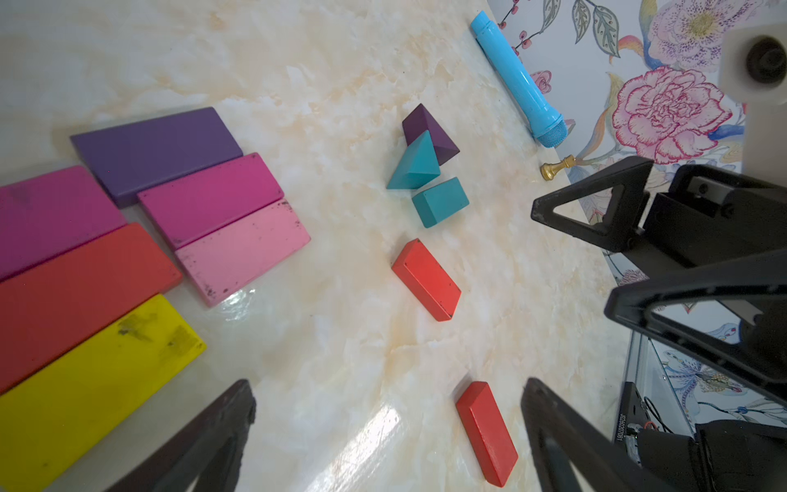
- The gripper needs to line up with the teal block at pixel (438, 202); what side-to-side move does that take?
- 44 millimeters right.
- What's the forward offset of the teal block at pixel (438, 202) from the fingertips along the tool axis?
- Looks like 175 millimeters.
- Lateral shift needed to align the end effector with the yellow brick at pixel (64, 408)?
- Roughly 113 millimeters left for the yellow brick at pixel (64, 408).
